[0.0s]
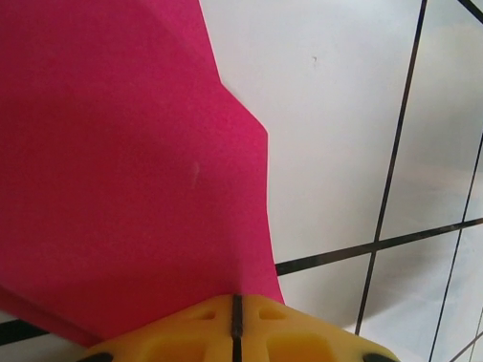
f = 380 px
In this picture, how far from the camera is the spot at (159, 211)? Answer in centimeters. 7.2
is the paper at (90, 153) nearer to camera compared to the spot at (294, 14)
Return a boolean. True
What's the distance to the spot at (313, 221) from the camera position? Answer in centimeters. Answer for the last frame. 11.2
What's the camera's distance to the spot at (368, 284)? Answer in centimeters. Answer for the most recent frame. 14.8
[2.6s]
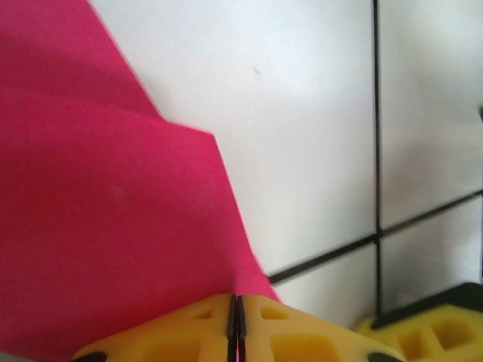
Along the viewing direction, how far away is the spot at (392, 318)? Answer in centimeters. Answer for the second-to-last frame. 17.1
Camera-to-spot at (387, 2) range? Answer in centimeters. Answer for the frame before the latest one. 11.5
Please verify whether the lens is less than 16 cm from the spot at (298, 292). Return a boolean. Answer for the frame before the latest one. True
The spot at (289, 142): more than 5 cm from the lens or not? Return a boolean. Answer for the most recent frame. True
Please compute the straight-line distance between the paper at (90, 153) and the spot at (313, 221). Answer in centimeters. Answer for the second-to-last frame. 7.1
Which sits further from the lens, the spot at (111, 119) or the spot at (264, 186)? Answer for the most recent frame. spot at (264, 186)
